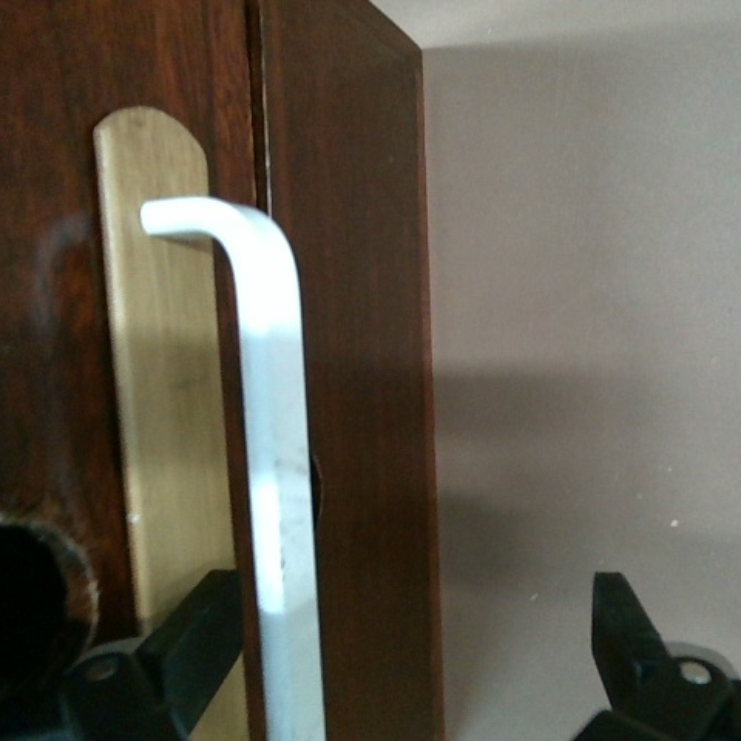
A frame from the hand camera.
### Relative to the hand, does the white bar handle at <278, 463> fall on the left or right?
left

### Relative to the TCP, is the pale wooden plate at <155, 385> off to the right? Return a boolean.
False

